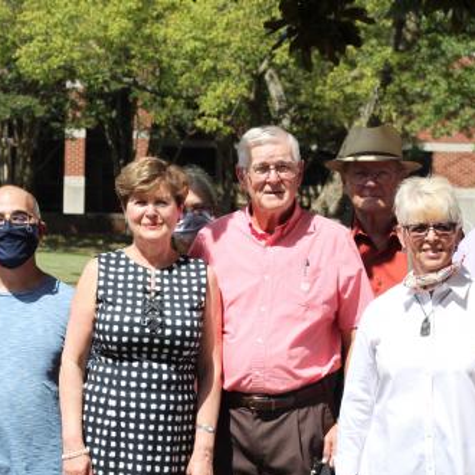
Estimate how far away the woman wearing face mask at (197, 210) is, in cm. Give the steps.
Edges: (197, 166), (183, 255)
Physical span ≈ 40.0 cm
Apparent span = √((197 - 183)² + (255 - 166)²) = 90 px
Focal length ≈ 1480 px
Distance from the camera = focal length × physical span / apparent span = 1480 × 40.0 / 90 = 657.8 cm
